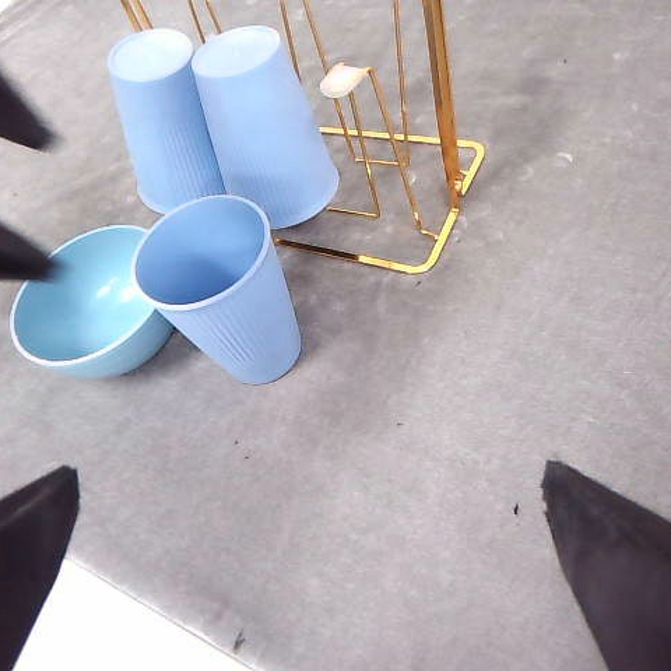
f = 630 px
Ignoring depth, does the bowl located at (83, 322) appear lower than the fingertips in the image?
No.
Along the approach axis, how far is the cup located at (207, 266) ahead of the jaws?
About 27.5 centimetres.
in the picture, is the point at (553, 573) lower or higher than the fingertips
Lower.
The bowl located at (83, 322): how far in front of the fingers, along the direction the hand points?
About 34.3 centimetres.
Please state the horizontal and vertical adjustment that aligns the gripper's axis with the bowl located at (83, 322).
17.1 centimetres left and 9.2 centimetres down.
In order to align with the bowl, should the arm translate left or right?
Left.
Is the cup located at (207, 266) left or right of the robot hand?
Left.
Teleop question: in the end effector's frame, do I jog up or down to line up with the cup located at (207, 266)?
Down.
